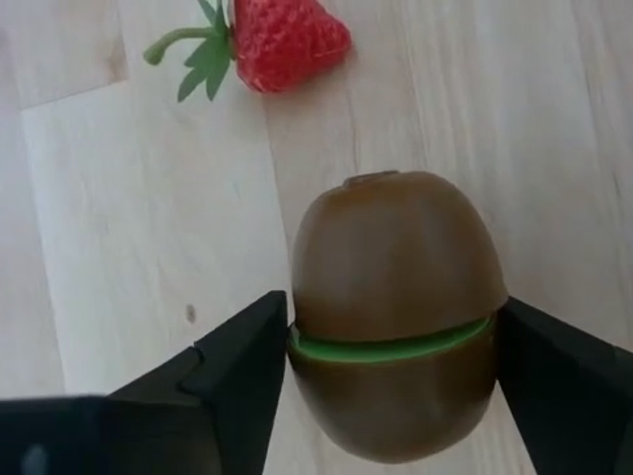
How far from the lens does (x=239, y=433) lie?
6.9cm

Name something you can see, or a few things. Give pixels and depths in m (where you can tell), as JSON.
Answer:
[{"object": "green stem", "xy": [169, 38]}, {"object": "brown kiwi", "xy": [392, 310], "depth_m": 0.082}]

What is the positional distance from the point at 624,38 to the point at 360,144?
0.257 feet

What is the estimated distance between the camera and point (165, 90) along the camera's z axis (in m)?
0.150

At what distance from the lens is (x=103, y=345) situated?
0.158 m

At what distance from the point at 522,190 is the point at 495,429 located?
70mm

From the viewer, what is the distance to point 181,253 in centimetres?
14.9

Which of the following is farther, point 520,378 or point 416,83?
point 416,83

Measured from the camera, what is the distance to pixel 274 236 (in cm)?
13.9

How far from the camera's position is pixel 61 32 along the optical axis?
0.162 meters

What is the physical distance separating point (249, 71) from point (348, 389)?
0.089 m

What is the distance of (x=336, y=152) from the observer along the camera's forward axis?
133 millimetres

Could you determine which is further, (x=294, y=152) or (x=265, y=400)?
(x=294, y=152)

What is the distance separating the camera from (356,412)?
0.282ft

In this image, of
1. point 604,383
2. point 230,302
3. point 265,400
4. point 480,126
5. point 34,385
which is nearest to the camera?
point 604,383

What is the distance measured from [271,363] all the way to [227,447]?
0.021m

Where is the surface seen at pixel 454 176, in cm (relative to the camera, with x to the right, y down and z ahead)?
(4.1, -1.8, 12.3)

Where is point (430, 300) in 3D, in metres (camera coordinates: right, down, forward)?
(0.022, 0.012, 0.082)
